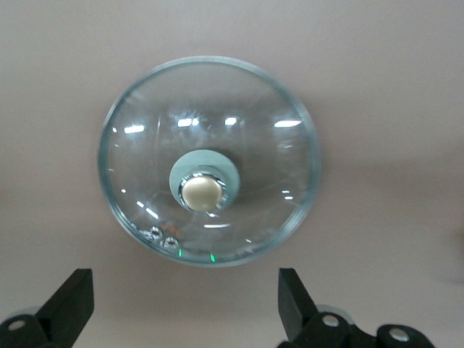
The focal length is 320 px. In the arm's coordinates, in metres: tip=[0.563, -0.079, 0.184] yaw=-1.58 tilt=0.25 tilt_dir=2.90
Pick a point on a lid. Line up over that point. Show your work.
Lid: at (208, 164)
Going straight down, the gripper lands at: (203, 177)
Gap right in the image ≈ 0.004 m
Gap up in the image ≈ 0.008 m
Image right, in the arm's axes = (cos(yaw), sin(yaw)) = (cos(-1.58), sin(-1.58)) = (-0.009, -1.000)
Image up, in the arm's axes = (-sin(yaw), cos(yaw)) = (1.000, -0.009)
Move = gap right × image right + gap up × image up = 0.004 × (-0.009, -1.000) + 0.008 × (1.000, -0.009) = (0.008, -0.004) m
Goal = tip + move = (0.563, -0.079) + (0.008, -0.004) = (0.571, -0.083) m
Distance to move = √(0.008² + (-0.004)²) = 0.009 m
Lined up to begin with (within 0.02 m)? 0.009 < 0.02, so yes
